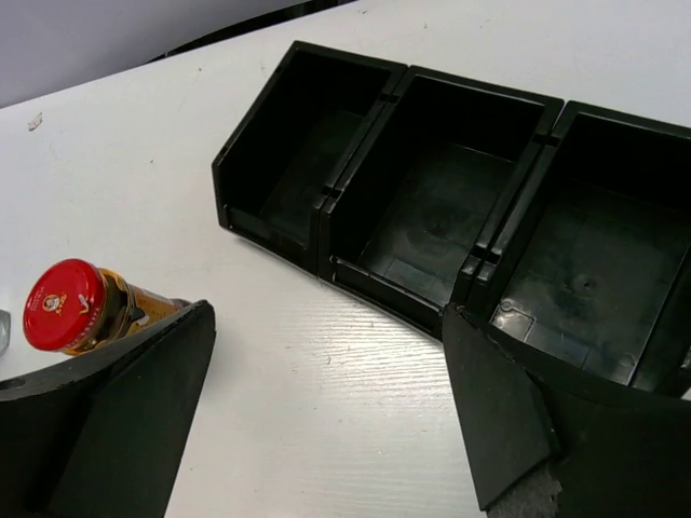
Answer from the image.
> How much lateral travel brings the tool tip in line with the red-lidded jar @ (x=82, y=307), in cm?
Left by 17.1cm
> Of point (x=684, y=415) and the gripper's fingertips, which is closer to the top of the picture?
The gripper's fingertips
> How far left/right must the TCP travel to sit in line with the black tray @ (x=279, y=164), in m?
Left by 0.062m
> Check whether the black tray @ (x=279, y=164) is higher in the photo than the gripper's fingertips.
Yes
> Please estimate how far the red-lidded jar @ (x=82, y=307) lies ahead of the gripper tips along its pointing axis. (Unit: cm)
7.3cm
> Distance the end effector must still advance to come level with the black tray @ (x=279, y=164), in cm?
26.3cm
